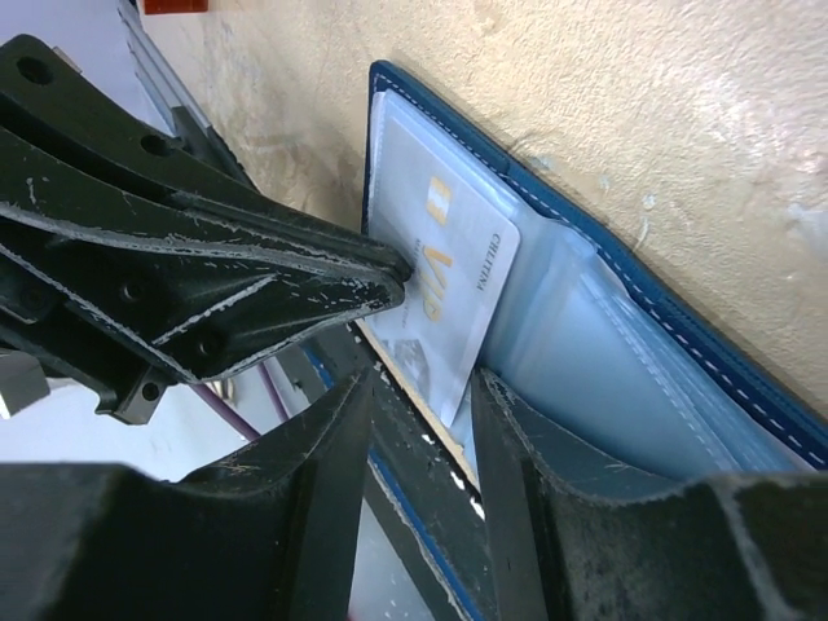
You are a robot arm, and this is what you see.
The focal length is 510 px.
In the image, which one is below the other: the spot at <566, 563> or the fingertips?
The spot at <566, 563>.

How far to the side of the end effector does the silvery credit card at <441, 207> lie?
Right 6 mm.

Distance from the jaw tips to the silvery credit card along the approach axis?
~23 mm.

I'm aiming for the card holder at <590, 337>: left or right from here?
Right.

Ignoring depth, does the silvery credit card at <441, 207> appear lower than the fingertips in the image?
No.

